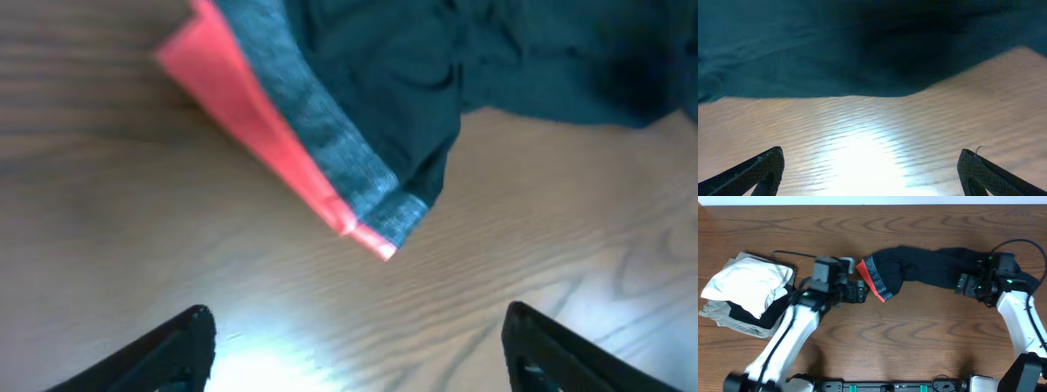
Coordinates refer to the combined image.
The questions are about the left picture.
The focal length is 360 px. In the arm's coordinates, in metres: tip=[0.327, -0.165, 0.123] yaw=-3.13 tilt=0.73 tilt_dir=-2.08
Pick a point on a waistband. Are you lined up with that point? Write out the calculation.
Waistband: pixel (293, 120)
Spot straight below the gripper: (260, 282)
Offset right in the image: about 0.014 m
Offset up in the image: about 0.103 m
Image right, in the arm's axes = (cos(yaw), sin(yaw)) = (cos(-3.13), sin(-3.13)) = (-1.000, -0.012)
Image up, in the arm's axes = (-sin(yaw), cos(yaw)) = (0.012, -1.000)
Move = offset right * image right + offset up * image up = 0.014 * (-1.000, -0.012) + 0.103 * (0.012, -1.000) = (-0.013, -0.103) m
New position = tip + move = (0.327, -0.165) + (-0.013, -0.103) = (0.314, -0.268) m
Distance to move = sqrt((-0.013)^2 + (-0.103)^2) = 0.104 m
Lined up (within 0.02 m)? 0.104 >= 0.02, so no
